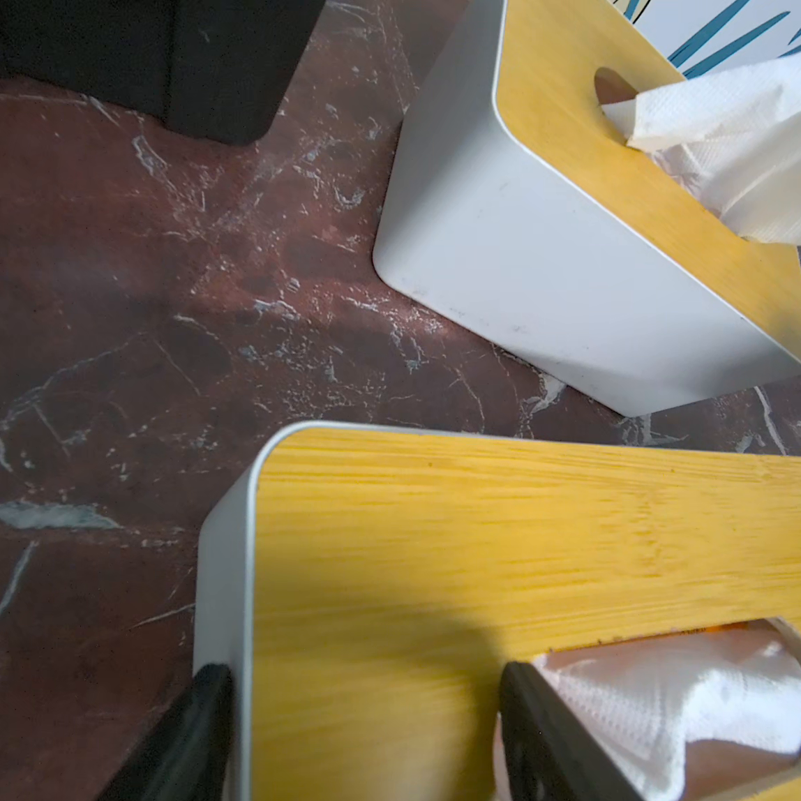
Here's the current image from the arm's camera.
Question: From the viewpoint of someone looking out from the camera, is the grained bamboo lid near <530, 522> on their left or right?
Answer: right

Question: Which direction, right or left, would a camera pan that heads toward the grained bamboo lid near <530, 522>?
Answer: right

